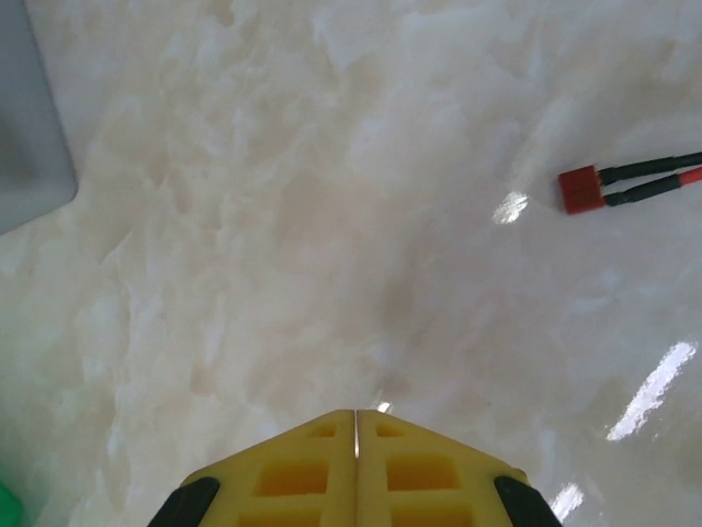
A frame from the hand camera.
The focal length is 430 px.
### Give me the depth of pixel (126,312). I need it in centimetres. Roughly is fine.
Approx. 19 centimetres.

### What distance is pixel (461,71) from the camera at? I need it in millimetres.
Approx. 145 millimetres.

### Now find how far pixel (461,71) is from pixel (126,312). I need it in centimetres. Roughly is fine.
Approx. 16 centimetres.

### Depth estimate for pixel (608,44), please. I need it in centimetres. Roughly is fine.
Approx. 13 centimetres.

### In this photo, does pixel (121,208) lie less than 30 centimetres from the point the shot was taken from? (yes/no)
Yes.

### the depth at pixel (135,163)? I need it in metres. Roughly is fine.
Approx. 0.18 metres.

